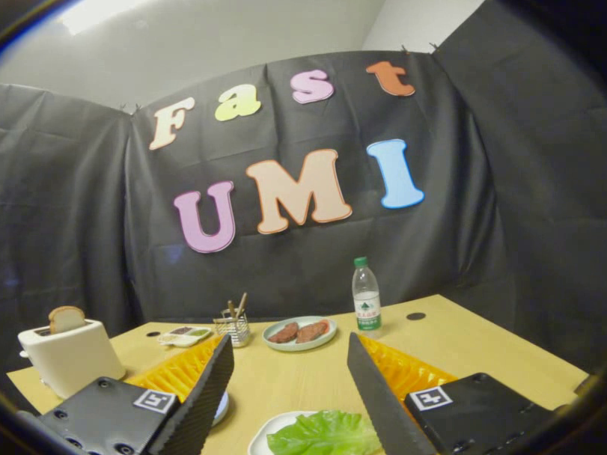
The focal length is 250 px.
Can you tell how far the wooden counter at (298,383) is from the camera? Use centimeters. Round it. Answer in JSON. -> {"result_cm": 40}
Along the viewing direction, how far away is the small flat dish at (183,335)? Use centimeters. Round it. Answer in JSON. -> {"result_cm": 71}
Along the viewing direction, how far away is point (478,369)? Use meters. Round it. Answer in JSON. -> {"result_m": 0.29}
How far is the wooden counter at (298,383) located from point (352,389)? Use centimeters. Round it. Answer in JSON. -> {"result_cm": 11}
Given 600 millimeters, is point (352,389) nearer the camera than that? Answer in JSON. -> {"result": true}
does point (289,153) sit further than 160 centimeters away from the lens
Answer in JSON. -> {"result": false}
